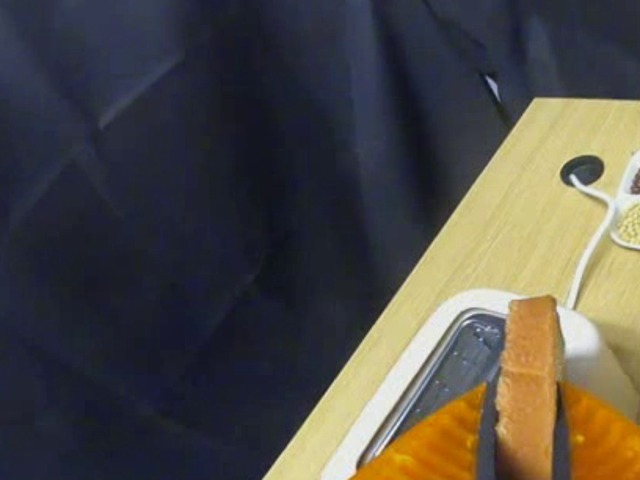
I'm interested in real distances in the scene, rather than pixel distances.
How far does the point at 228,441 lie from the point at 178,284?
1.284ft

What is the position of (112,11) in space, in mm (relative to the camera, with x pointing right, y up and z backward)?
(-357, 362, -677)

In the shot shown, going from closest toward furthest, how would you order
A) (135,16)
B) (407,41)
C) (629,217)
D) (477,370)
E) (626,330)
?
(477,370) → (626,330) → (629,217) → (135,16) → (407,41)

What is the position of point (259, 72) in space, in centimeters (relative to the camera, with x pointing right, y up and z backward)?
(-12.3, 32.3, -86.8)

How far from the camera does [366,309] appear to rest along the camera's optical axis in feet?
3.576

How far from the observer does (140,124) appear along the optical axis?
763mm

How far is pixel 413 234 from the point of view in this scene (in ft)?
3.438

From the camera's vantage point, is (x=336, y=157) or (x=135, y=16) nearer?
(x=135, y=16)

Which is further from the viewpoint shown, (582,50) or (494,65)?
(494,65)

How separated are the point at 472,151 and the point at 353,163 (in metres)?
0.254

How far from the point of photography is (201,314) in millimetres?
904

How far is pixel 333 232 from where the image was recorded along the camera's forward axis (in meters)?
1.018

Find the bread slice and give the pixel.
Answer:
(529,413)

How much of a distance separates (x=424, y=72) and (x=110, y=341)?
0.797m

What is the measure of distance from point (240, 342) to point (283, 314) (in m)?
0.107

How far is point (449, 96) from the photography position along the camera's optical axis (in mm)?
941

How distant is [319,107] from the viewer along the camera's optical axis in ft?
3.005

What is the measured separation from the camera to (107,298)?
2.663ft
